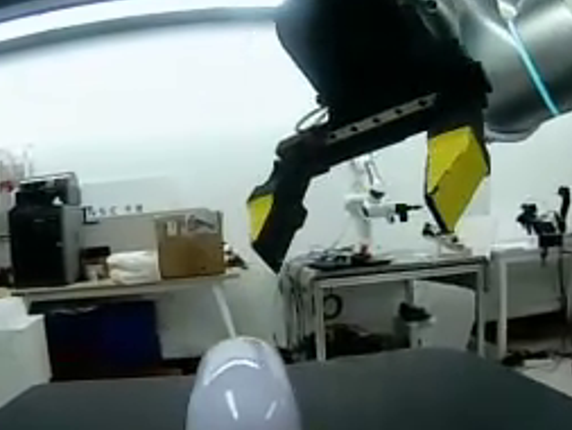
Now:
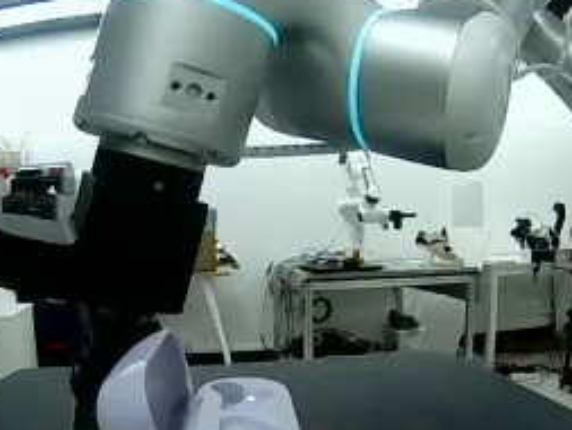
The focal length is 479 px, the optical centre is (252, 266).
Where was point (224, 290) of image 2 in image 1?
[234, 292]
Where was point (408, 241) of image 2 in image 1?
[414, 233]
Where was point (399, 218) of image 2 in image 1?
[404, 211]
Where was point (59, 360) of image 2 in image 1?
[73, 371]
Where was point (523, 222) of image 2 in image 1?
[529, 208]
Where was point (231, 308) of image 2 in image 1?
[242, 309]
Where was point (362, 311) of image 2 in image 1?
[373, 305]
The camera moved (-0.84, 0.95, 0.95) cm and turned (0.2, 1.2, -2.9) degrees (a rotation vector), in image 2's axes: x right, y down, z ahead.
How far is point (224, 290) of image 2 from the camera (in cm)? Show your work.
Same point in image 1: (234, 292)
Lens distortion: small
With the camera's turn undone = (234, 292) rotated by (-0.2, -1.2, 2.9) degrees = (223, 293)
Parallax in y = 293 − 290 = 3 px, too small to triangulate
Depth ≈ 309.3 cm
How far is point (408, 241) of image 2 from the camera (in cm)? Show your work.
Same point in image 1: (414, 233)
Lens distortion: too large to triangulate
Depth ≈ 289.8 cm
